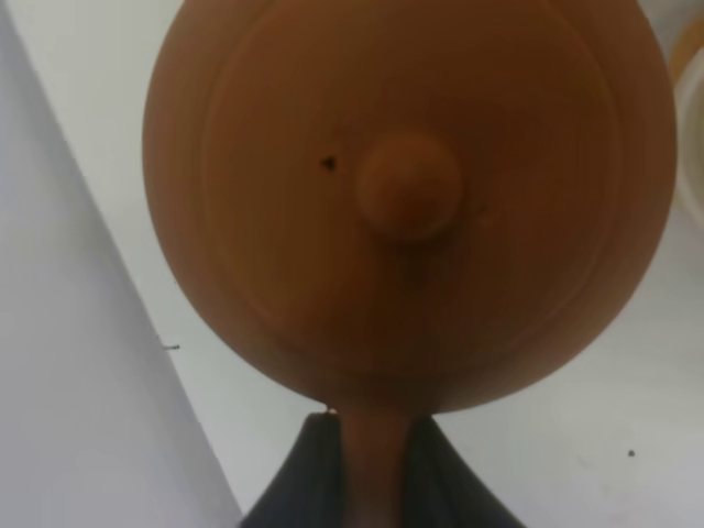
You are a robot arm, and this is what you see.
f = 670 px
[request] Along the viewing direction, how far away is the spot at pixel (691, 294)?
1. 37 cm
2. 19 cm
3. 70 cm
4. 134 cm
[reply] 2
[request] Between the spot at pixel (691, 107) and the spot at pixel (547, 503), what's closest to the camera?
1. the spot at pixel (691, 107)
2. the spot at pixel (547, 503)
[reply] 1
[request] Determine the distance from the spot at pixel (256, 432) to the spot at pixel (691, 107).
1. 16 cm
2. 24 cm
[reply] 2
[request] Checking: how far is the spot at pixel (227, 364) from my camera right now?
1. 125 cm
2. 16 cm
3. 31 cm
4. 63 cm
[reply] 3
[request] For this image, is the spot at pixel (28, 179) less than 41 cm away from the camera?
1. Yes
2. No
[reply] 1
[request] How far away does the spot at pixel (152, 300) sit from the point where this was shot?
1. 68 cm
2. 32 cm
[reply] 2
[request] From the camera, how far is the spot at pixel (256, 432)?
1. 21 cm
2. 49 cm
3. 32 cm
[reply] 3
